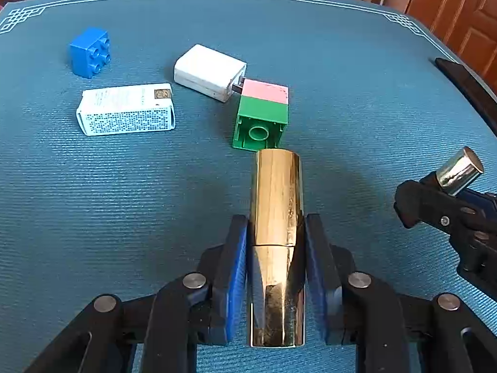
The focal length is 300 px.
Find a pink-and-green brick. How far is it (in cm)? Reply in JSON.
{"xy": [262, 117], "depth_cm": 18.2}
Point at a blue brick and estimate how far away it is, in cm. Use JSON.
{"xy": [90, 59], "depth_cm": 20.3}
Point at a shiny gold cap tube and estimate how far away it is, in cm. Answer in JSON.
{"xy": [278, 211], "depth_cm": 11.1}
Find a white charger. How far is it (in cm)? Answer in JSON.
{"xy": [208, 71], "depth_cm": 21.8}
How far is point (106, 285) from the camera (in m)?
0.120
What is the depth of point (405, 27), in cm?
48.3
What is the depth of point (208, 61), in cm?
22.6
